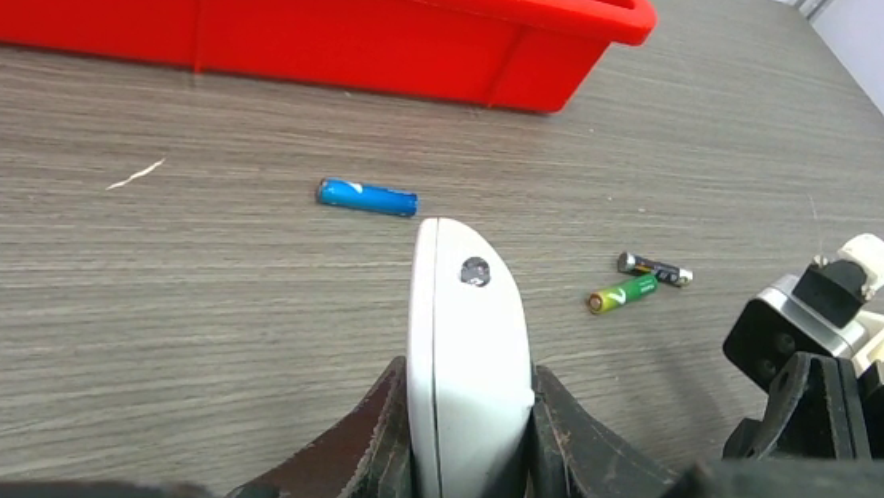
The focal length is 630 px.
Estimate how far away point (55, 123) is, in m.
0.23
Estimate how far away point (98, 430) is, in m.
0.18
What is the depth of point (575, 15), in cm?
29.1
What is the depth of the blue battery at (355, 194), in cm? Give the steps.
True span ≈ 4.3 cm
Endpoints: (318, 189), (418, 205)
Span in the image = sqrt((418 - 318)^2 + (205 - 189)^2) = 101 px
Distance from the camera = focal length * true span / span in the image = 630 * 4.3 / 101 = 26.8 cm
